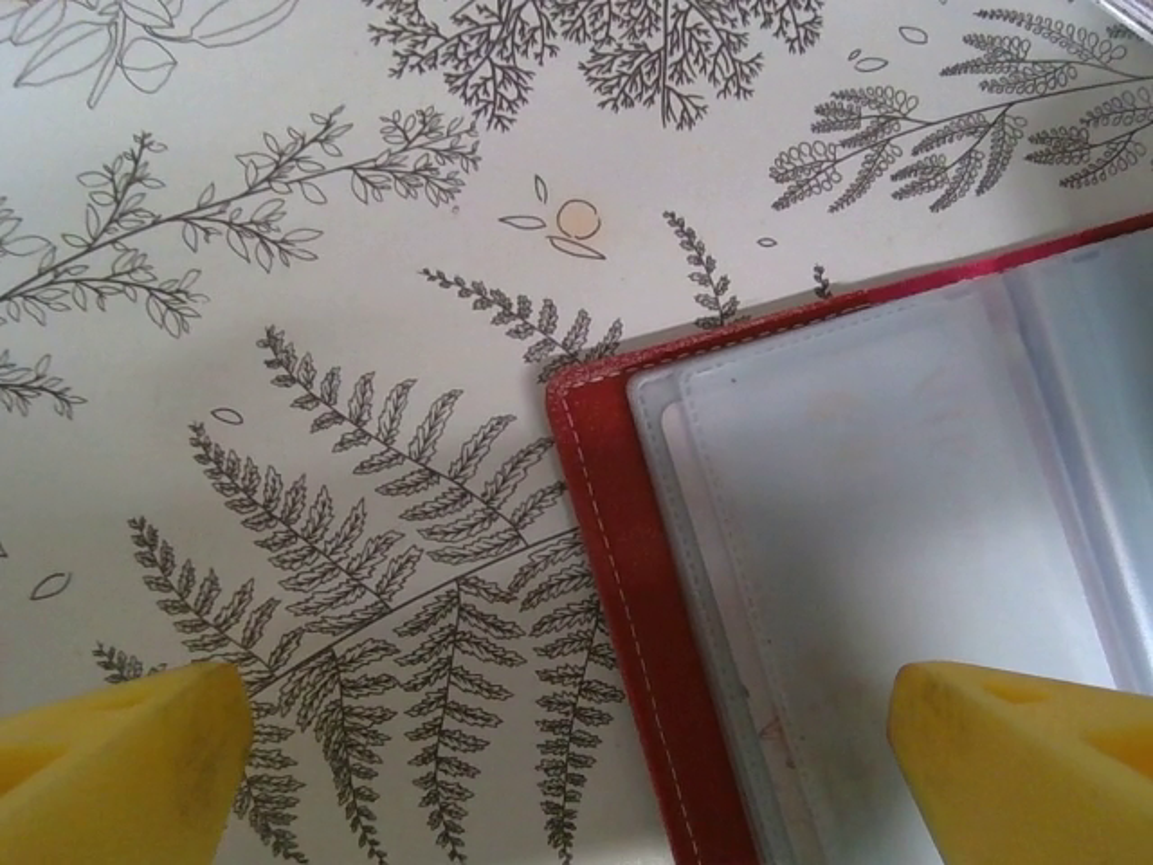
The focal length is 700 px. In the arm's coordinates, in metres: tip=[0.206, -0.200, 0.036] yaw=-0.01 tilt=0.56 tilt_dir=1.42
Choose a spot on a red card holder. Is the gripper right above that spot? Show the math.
Red card holder: at (590, 415)
Going straight down, the gripper lands at: (582, 653)
Offset right in the picture ~ 0.002 m
Offset up in the picture ~ 0.040 m
Picture right, in the arm's axes = (cos(yaw), sin(yaw)) = (cos(-0.01), sin(-0.01)) = (1.000, -0.010)
Picture up, in the arm's axes = (-sin(yaw), cos(yaw)) = (0.010, 1.000)
Move = offset right * picture right + offset up * picture up = 0.002 * (1.000, -0.010) + 0.040 * (0.010, 1.000) = (0.002, 0.040) m
Goal = tip + move = (0.206, -0.200) + (0.002, 0.040) = (0.208, -0.160) m
Distance to move = sqrt(0.002**2 + 0.040**2) = 0.040 m
Lined up (within 0.02 m)? 0.040 >= 0.02, so no
